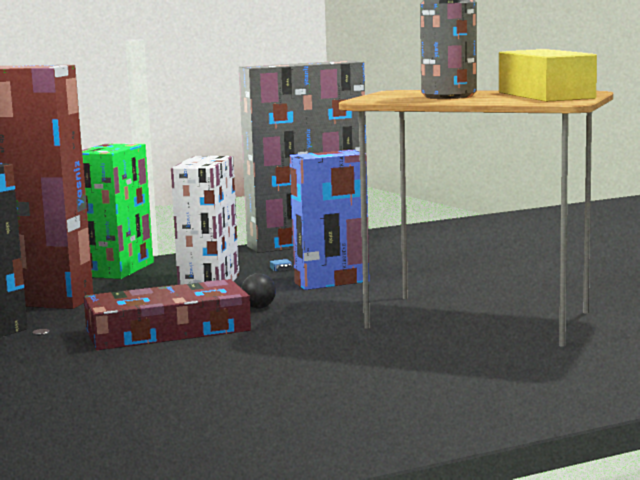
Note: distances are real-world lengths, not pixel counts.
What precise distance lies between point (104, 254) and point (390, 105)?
0.535 metres

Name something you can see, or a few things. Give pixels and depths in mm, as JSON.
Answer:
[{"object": "box", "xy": [286, 128], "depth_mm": 1681}]

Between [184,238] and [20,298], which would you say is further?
[184,238]

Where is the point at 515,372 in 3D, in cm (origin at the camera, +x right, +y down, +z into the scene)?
(19.5, 13.2, 114.2)

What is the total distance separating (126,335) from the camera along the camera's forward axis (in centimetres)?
126.6

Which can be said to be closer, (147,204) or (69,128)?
(69,128)

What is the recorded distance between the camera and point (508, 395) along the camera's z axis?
1.079 metres

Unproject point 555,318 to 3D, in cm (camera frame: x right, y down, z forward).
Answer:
(27.1, 9.0, 132.1)

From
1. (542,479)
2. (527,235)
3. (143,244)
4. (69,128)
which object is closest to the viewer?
(69,128)

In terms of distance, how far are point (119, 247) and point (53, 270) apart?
0.154 m

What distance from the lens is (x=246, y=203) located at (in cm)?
172.8

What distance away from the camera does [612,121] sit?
189.19 inches

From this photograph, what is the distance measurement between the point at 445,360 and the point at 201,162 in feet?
1.544

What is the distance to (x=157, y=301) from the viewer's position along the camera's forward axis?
129.0cm

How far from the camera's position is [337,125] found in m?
1.709

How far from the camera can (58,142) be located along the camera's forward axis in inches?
54.54

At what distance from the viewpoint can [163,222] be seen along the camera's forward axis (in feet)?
18.725

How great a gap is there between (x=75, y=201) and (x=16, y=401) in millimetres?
378
